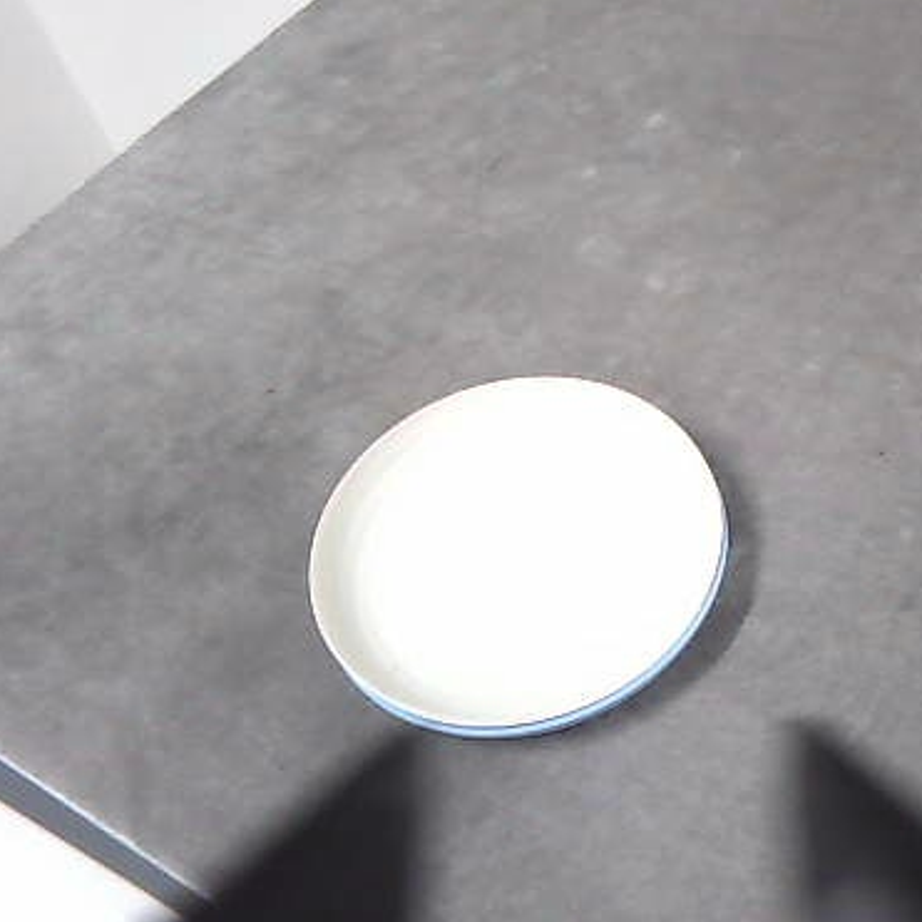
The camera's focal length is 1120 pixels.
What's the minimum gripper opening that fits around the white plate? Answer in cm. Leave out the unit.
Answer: 20.9
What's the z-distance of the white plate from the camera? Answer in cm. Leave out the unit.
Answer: 55.2
